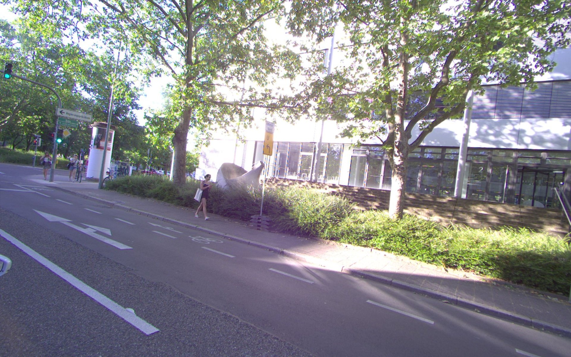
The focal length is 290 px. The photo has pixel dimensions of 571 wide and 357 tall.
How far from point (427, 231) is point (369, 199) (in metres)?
7.85

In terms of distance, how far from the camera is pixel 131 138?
48.5 meters

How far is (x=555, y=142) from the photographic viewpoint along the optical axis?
1599cm

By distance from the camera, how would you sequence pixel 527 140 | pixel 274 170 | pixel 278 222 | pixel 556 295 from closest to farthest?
1. pixel 556 295
2. pixel 278 222
3. pixel 527 140
4. pixel 274 170

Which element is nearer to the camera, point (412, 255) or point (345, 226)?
point (412, 255)

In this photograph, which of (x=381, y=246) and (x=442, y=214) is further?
(x=442, y=214)

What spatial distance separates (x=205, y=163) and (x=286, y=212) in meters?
23.1

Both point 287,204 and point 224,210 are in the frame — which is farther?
point 224,210

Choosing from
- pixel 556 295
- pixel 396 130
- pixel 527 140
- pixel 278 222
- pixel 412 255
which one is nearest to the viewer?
pixel 556 295

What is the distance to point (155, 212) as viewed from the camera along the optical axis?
10.9 m

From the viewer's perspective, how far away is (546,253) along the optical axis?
6.87 metres

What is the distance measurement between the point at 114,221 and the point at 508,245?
10.4 metres

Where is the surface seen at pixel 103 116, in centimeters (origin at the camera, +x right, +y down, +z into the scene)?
(-2376, -881, 3811)

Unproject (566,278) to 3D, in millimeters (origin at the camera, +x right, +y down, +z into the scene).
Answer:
(5865, 1851, 6157)

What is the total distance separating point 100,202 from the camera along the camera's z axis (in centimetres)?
1229

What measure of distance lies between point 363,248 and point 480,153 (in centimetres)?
1878

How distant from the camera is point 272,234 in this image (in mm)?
9256

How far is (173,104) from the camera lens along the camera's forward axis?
1243cm

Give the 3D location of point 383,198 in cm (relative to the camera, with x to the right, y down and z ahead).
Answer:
(520, 62, 1578)

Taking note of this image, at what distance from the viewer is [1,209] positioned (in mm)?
7681

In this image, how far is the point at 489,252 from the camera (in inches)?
274

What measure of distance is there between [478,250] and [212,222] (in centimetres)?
781

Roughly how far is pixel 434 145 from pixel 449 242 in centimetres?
1330
